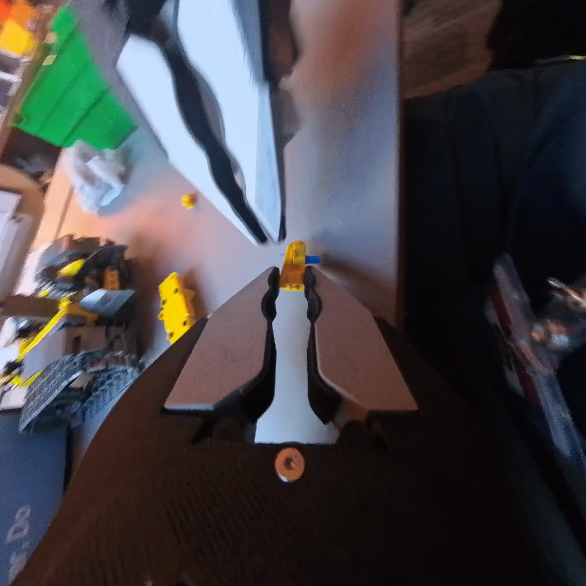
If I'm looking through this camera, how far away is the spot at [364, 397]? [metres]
about 0.067 metres

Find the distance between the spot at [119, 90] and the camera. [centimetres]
about 12.0 centimetres

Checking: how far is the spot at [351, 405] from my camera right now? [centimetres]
about 6.5 centimetres

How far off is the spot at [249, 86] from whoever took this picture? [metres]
about 0.094 metres

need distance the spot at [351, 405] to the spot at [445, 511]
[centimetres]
about 2.6 centimetres

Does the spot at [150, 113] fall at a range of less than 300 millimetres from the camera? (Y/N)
Y

